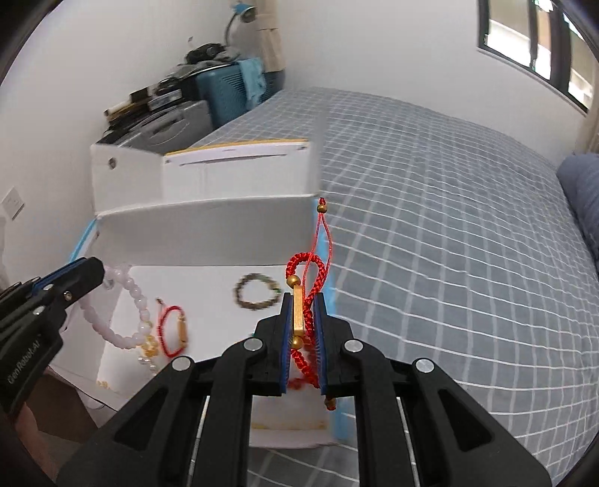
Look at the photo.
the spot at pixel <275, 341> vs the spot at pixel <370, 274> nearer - The spot at pixel <275, 341>.
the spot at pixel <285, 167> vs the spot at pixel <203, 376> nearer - The spot at pixel <203, 376>.
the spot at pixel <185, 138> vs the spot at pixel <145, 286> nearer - The spot at pixel <145, 286>.
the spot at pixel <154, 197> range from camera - 415 millimetres.
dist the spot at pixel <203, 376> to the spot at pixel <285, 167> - 439 millimetres.
